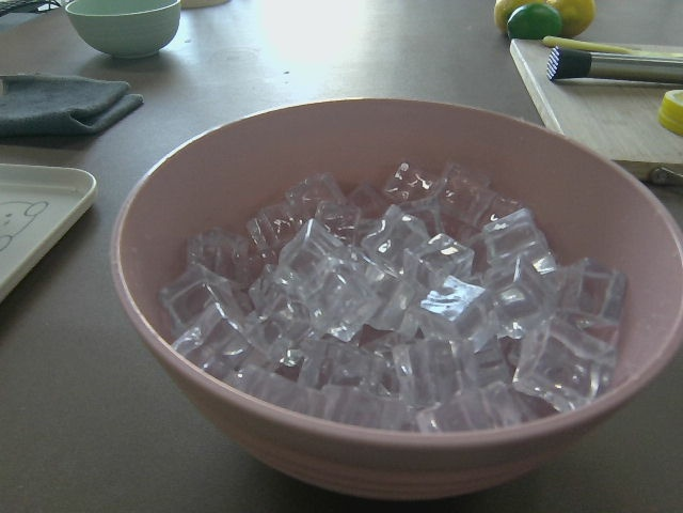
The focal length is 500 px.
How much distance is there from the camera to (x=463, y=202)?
9.80 inches

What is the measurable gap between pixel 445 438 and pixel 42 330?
9.30 inches

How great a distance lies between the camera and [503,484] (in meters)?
0.200

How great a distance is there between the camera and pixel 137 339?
10.19 inches

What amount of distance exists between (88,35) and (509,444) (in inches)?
25.75

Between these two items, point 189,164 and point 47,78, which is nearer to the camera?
point 189,164

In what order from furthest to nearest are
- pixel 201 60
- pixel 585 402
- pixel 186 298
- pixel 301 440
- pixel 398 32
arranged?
pixel 398 32, pixel 201 60, pixel 186 298, pixel 585 402, pixel 301 440

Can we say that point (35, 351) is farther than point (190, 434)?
Yes

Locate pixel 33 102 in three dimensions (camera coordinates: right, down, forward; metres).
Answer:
(-0.301, -0.153, 0.482)

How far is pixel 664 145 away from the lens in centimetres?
40.3

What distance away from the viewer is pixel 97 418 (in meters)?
0.222

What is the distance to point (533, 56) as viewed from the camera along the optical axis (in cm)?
58.5

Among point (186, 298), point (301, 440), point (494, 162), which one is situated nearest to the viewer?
point (301, 440)

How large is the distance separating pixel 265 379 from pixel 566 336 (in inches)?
3.91

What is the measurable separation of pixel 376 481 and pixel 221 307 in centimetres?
8.2

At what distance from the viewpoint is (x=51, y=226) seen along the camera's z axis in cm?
33.3

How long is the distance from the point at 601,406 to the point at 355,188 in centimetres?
17.5

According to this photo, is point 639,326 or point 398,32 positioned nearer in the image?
point 639,326

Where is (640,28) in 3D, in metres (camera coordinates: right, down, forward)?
(0.451, -0.349, 0.745)

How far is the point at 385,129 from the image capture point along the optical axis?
0.262m

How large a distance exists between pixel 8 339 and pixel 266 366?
0.571 ft

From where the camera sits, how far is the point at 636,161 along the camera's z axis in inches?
15.03

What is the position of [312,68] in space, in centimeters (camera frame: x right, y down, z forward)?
(-3.5, -22.6, 58.9)
